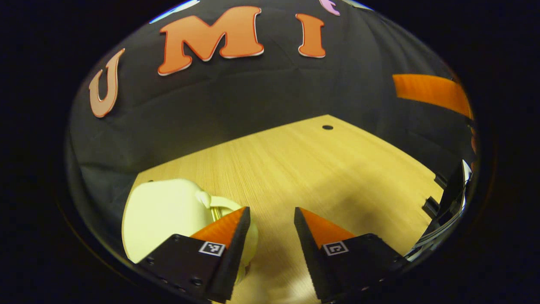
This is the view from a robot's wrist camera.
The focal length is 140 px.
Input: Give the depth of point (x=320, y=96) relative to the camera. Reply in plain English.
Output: Measured from the camera, point (x=320, y=96) is 0.677 metres away.
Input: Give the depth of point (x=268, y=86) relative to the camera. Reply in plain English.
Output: Measured from the camera, point (x=268, y=86) is 0.520 metres away.
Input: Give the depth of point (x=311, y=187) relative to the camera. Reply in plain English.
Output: Measured from the camera, point (x=311, y=187) is 0.360 metres away.
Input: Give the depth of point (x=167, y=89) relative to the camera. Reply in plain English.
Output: Measured from the camera, point (x=167, y=89) is 0.342 metres away.
